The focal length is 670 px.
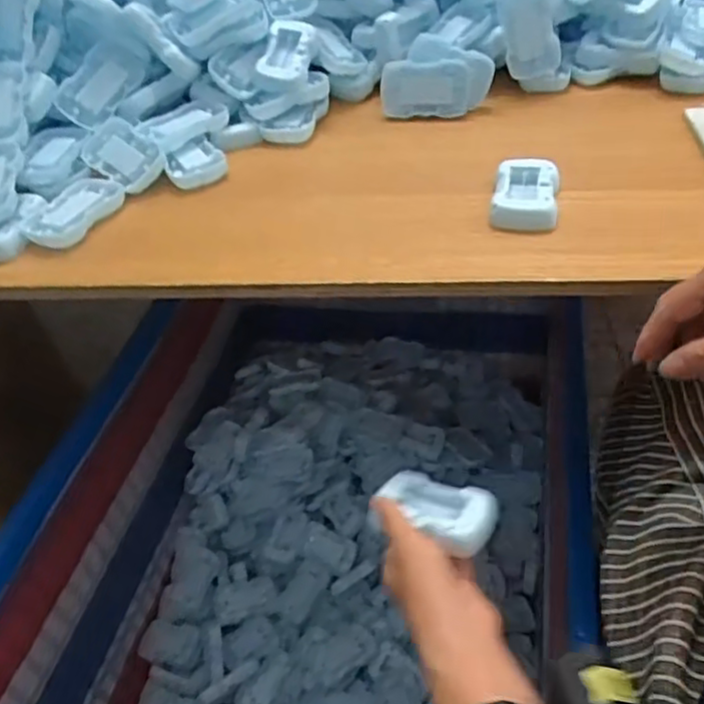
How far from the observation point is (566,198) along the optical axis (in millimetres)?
535

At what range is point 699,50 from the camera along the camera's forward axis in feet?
2.08

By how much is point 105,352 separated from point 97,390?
0.07m

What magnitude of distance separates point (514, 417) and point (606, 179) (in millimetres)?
629

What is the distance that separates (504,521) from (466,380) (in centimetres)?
24.9

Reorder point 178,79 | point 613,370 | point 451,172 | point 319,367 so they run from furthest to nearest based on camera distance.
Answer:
point 613,370 > point 319,367 > point 178,79 > point 451,172

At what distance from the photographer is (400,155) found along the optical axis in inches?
24.47

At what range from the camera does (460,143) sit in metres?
0.63

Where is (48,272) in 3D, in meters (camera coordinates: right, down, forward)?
(-0.242, -0.064, 0.545)

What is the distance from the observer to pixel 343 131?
2.197 ft

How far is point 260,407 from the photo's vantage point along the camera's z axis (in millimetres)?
1044

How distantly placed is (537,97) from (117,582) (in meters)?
0.82

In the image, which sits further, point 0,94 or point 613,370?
point 613,370

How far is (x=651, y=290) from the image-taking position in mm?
463

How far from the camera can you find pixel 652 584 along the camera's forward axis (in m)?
0.44

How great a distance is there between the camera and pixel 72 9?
0.66m

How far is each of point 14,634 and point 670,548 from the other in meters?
0.70

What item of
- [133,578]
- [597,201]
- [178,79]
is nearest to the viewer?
[597,201]

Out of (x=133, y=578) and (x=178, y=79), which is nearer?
(x=178, y=79)

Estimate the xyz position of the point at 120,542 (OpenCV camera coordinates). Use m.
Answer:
(-0.314, 0.258, 0.937)

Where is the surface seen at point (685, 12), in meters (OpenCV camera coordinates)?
(0.345, -0.351, 0.665)

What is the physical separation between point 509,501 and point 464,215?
621mm

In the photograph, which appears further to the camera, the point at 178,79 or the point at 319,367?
the point at 319,367
